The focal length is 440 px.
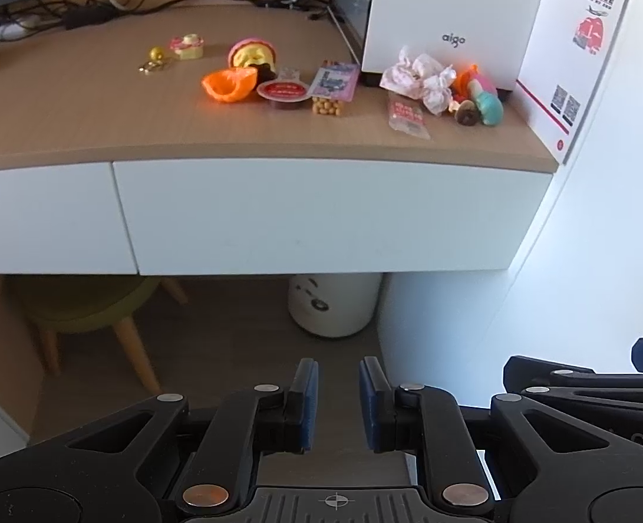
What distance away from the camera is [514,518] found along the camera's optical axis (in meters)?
0.053

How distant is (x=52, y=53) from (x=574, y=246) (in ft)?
2.551

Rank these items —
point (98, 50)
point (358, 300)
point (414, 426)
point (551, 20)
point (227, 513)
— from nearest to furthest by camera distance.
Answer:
point (227, 513)
point (414, 426)
point (551, 20)
point (98, 50)
point (358, 300)

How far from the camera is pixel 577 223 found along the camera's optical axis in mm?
414

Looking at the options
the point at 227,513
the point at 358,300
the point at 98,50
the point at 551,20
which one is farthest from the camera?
the point at 358,300

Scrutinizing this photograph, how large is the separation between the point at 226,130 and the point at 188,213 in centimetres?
9.1

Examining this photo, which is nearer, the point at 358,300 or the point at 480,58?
the point at 480,58

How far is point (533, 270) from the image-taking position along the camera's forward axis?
1.637 feet

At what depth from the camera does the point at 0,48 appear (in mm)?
600

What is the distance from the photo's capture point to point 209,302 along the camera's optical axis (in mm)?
1217

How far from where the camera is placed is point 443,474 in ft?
0.216

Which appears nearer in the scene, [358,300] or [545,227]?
[545,227]

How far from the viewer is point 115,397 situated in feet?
3.271

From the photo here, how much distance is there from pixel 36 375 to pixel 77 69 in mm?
803

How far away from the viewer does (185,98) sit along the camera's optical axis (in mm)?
440

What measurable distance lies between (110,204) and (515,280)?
485 mm

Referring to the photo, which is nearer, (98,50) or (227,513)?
(227,513)

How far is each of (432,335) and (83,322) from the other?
676 millimetres

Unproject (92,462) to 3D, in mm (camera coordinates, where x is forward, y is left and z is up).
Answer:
(65, 41, -35)

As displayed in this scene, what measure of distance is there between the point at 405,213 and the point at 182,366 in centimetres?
82.9

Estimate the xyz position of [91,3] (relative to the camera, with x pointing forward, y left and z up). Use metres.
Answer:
(0.665, 0.448, 0.497)

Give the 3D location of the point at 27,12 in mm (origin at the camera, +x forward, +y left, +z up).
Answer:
(641, 594, 502)

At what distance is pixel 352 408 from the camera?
1055 mm
